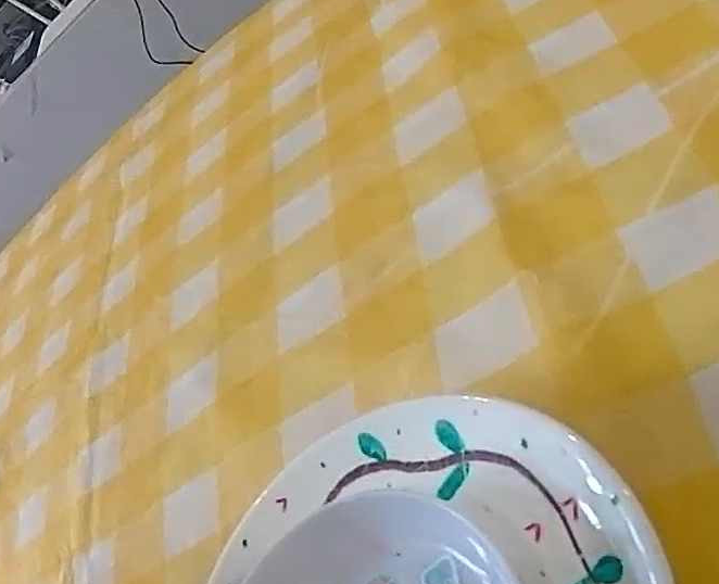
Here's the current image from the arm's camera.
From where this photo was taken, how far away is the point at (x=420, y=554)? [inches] It's roughly 6.7 inches from the lens.
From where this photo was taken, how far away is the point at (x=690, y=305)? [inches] It's roughly 7.7 inches from the lens.
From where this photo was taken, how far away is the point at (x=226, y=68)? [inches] It's roughly 19.6 inches from the lens.
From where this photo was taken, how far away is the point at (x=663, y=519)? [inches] It's roughly 6.6 inches from the lens.
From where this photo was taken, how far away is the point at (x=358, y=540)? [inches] It's roughly 7.1 inches from the lens.
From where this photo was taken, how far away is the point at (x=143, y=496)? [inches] It's roughly 12.1 inches from the lens.
